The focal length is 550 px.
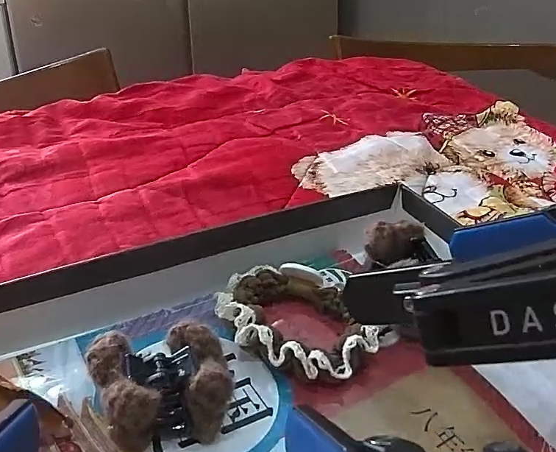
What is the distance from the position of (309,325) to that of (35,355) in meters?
0.131

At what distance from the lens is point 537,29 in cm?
103.7

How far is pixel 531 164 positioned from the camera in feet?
1.480

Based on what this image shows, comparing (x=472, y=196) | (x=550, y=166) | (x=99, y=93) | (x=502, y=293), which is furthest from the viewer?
(x=99, y=93)

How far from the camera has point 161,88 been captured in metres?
0.562

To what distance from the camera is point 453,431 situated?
211mm

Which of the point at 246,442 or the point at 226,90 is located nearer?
the point at 246,442

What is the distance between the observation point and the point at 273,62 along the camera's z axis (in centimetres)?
150.8

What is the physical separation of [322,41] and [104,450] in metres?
1.514

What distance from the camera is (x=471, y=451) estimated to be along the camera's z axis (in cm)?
20.3

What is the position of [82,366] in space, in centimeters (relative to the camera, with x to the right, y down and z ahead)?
(-8.7, 6.3, 22.8)

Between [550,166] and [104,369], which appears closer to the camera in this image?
[104,369]

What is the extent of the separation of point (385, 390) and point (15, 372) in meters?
0.166

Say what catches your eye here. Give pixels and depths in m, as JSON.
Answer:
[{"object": "fuzzy brown hair clip", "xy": [163, 389], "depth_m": 0.192}]

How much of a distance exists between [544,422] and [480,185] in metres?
0.231

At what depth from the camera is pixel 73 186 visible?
0.388 m

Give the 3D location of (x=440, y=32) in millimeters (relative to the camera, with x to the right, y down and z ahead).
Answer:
(429, -492, 1304)

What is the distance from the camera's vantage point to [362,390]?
0.230 m
